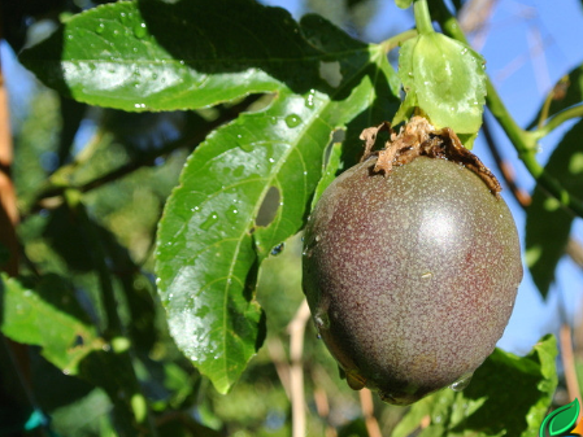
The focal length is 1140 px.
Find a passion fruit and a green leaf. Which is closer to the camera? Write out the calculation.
Passion fruit: pixel (409, 275), depth ≈ 24.6 cm
Green leaf: pixel (239, 202), depth ≈ 28.5 cm
Depths: 24.6 < 28.5
Closer: passion fruit
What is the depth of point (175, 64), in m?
0.29
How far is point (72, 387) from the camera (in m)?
0.38
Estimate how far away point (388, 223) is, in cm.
24.9
